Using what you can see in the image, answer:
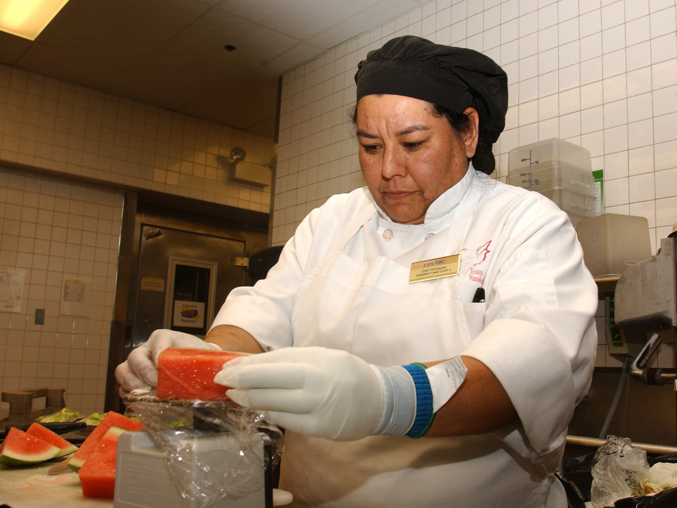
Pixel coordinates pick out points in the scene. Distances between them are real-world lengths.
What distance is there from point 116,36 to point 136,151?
47.9 inches

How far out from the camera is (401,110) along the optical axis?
55.4 inches

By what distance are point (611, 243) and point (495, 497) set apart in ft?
4.96

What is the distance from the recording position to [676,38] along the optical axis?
2.48m

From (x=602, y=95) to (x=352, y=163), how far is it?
5.34 ft

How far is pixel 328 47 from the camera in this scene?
4.12m

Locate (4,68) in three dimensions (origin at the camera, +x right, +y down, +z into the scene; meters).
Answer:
(-2.53, -1.41, 4.59)

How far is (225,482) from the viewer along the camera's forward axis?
81 centimetres

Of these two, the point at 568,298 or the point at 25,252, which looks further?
the point at 25,252

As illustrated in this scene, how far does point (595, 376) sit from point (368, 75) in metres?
1.81

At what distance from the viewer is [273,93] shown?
4853mm

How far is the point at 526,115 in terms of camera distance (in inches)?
117

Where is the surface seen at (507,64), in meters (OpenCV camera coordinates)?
(0.88, -0.99, 3.10)

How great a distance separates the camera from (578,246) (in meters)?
1.26

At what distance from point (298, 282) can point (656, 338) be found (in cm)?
139

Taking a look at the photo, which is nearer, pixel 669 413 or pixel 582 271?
pixel 582 271

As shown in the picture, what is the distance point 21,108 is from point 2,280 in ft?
4.33

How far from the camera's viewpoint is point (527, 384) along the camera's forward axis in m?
0.98

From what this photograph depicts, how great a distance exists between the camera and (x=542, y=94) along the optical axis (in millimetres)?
2923

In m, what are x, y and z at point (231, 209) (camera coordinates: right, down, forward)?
(-0.99, -0.41, 5.54)

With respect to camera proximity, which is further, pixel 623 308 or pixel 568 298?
pixel 623 308

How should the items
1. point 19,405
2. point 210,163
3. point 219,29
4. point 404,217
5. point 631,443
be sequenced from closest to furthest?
point 404,217 < point 631,443 < point 19,405 < point 219,29 < point 210,163

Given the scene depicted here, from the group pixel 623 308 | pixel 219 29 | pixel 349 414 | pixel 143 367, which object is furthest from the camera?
pixel 219 29
